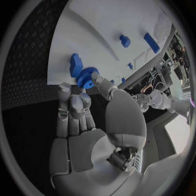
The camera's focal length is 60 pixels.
The range from the camera to the gear at x=86, y=76 is 12 cm.
The range from the camera to the surface at x=57, y=79 is 10 cm.
The range from the camera to the blue block at x=75, y=64 is 6 cm.
The range from the camera to the surface at x=88, y=84 is 13 cm.
The range from the camera to the surface at x=69, y=63 is 8 cm.
